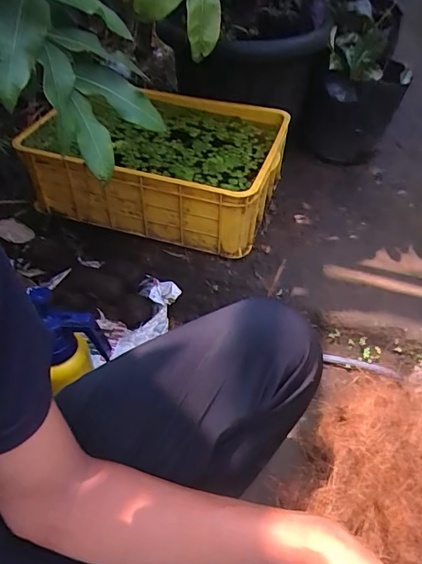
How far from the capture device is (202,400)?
1.411 feet

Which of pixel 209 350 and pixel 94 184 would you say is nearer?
pixel 209 350

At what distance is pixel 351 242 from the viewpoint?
43.26 inches

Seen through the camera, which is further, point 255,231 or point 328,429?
point 255,231

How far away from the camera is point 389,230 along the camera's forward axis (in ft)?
3.679

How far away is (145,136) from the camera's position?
1.093m

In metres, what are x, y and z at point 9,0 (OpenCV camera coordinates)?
(-0.192, -0.268, 0.424)

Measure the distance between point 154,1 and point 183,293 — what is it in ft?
1.998

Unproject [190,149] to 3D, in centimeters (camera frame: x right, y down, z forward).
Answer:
(-4.9, -31.8, 107.3)

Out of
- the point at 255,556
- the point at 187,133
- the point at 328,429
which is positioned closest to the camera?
the point at 255,556

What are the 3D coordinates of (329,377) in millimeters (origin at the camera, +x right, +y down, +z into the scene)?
(255, 205, 954)

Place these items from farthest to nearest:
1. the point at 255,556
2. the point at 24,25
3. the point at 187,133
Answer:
the point at 187,133 > the point at 24,25 > the point at 255,556

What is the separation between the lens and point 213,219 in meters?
0.989

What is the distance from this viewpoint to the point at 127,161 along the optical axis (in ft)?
3.364

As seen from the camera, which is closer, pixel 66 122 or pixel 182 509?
pixel 182 509

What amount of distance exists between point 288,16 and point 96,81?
0.867 metres

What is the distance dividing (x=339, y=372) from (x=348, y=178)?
0.618m

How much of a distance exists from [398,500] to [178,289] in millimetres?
616

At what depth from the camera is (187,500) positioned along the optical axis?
0.391 meters

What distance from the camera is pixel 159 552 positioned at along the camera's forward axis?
0.385m

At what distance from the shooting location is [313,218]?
1.164 metres

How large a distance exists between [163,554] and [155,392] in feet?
0.461

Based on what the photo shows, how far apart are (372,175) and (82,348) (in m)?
0.960
